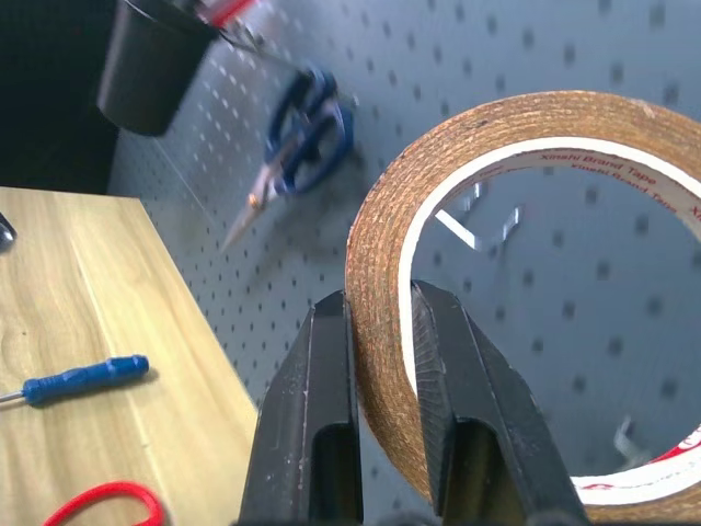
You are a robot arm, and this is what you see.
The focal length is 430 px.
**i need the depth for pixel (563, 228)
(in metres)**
roughly 0.200 m

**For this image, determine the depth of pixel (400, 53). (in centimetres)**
roughly 26.1 cm

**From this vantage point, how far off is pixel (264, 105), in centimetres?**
roughly 36.1 cm

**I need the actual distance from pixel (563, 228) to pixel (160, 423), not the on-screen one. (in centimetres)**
roughly 31.9 cm

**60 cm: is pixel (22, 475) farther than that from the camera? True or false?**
false

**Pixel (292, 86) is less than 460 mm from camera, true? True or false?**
true

